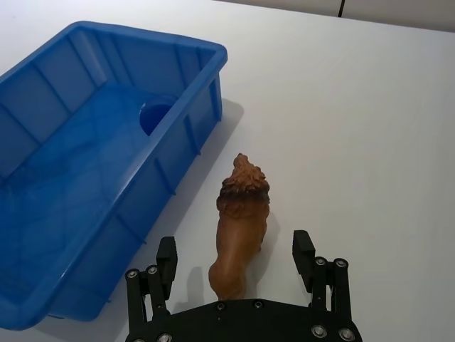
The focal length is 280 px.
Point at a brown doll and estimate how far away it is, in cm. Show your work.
Pixel: (241, 236)
Edges: (218, 225), (266, 230)
Apparent size = √((266 − 218)² + (230 − 225)²) = 48 px
Actual size ≈ 3.1 cm
Depth = focal length × actual size / apparent size = 280 × 3.1 / 48 = 18.1 cm
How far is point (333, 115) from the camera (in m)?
0.285
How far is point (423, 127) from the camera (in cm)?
26.6
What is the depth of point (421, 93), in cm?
29.2
